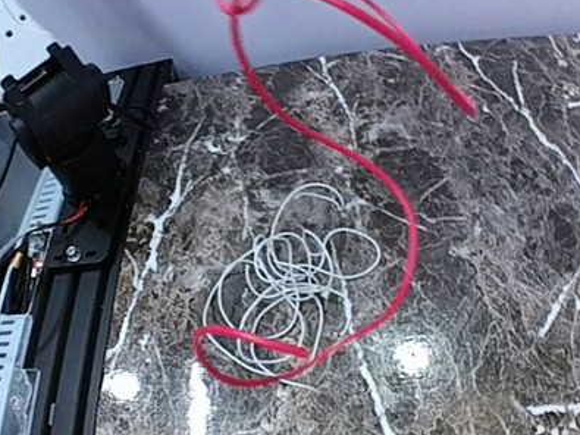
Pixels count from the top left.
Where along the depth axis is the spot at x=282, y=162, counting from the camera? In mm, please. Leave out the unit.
460

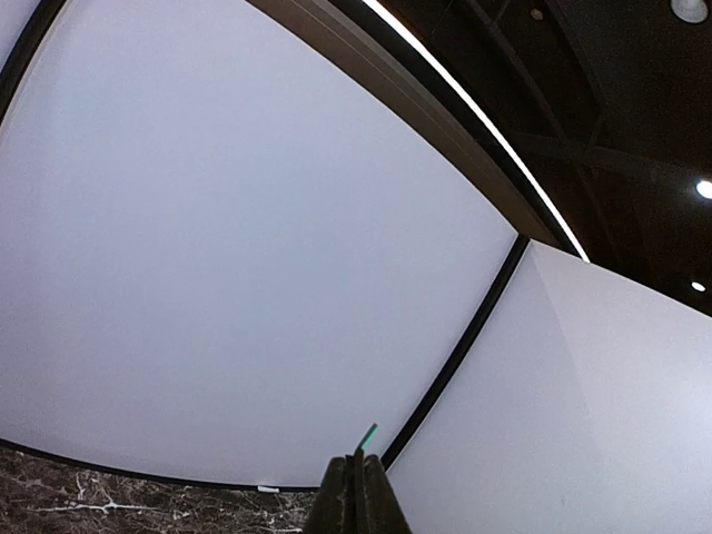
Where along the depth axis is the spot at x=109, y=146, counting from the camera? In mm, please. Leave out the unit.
485

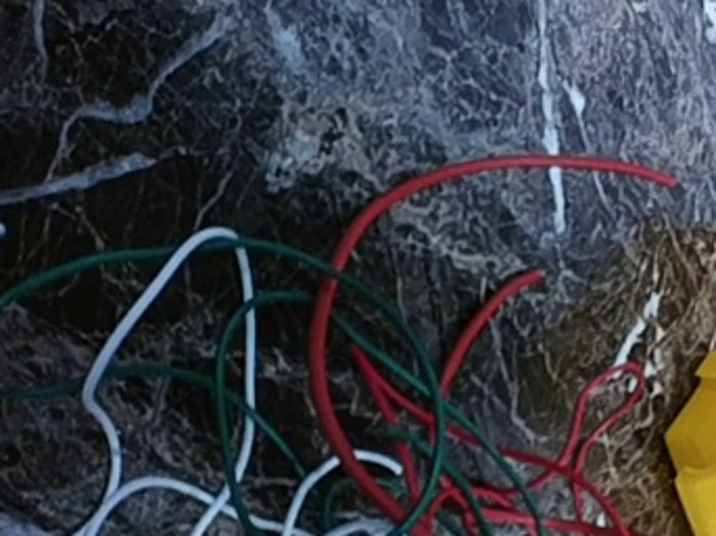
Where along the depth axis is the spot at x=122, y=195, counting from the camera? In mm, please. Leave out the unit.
133

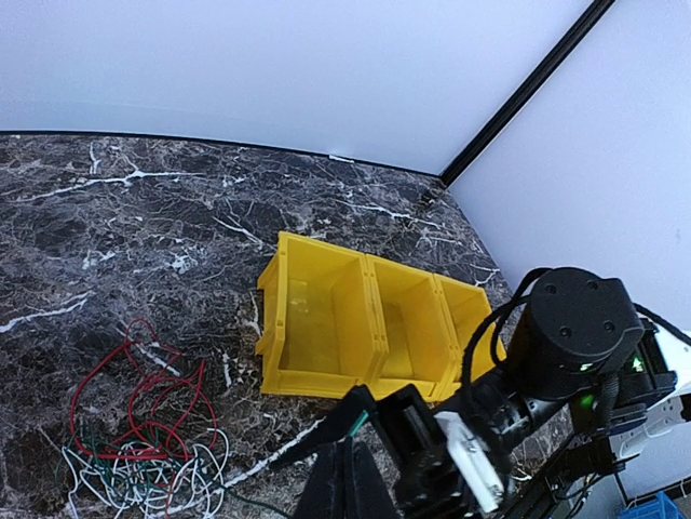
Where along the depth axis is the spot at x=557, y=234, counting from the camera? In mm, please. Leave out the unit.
775

